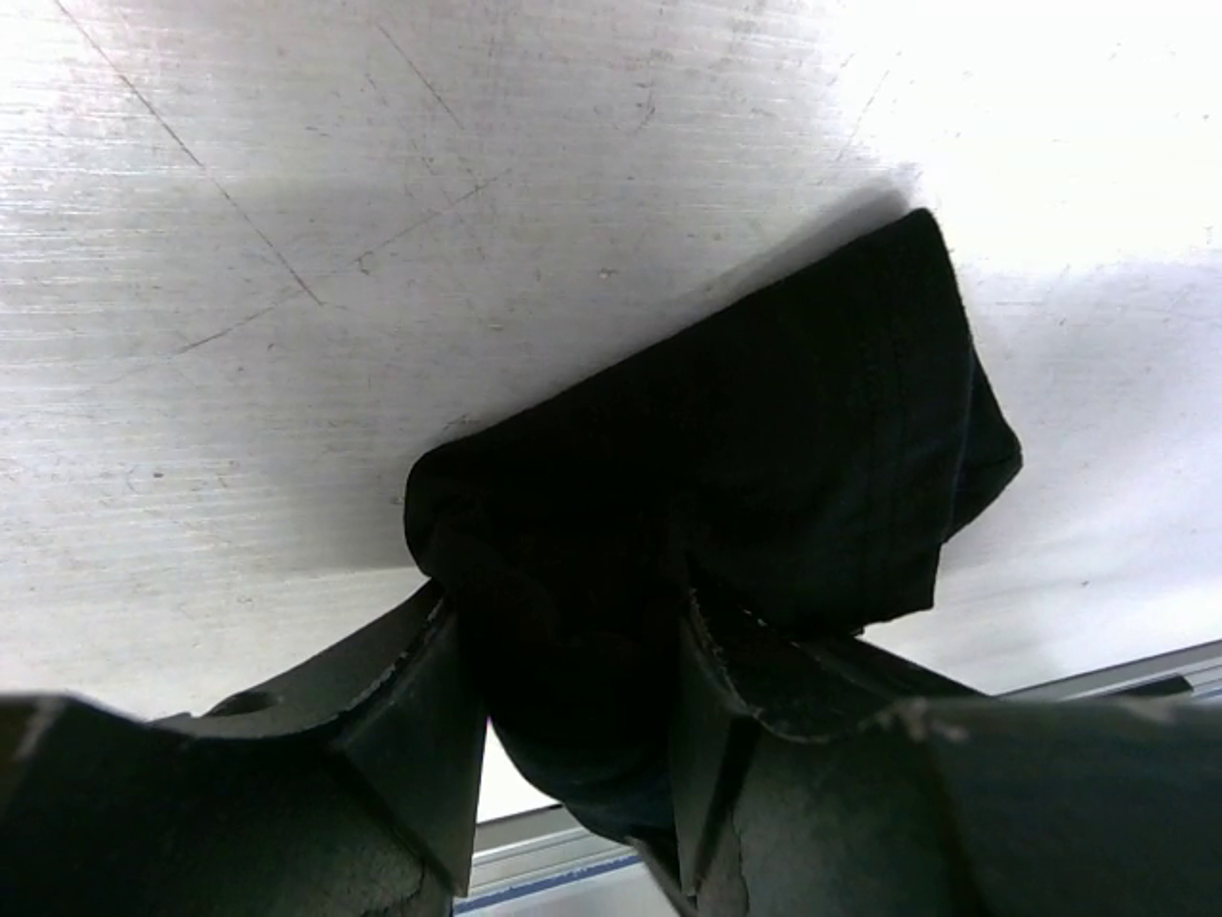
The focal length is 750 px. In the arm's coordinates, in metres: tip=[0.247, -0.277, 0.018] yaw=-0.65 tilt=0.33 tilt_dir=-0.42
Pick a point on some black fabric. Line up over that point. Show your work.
Black fabric: pixel (787, 457)
Going straight down, the gripper lands at: (581, 553)
Error right in the image ≈ 0.037 m
Error up in the image ≈ 0.023 m
Image right, in the arm's axes = (cos(yaw), sin(yaw)) = (cos(-0.65), sin(-0.65)) = (0.796, -0.605)
Image up, in the arm's axes = (-sin(yaw), cos(yaw)) = (0.605, 0.796)
Move = error right * image right + error up * image up = 0.037 * (0.796, -0.605) + 0.023 * (0.605, 0.796) = (0.043, -0.004) m
Goal = tip + move = (0.247, -0.277) + (0.043, -0.004) = (0.290, -0.281) m
Length of the move = sqrt(0.043^2 + (-0.004)^2) = 0.043 m
Lined up before moving (within 0.02 m)? 0.043 >= 0.02, so no
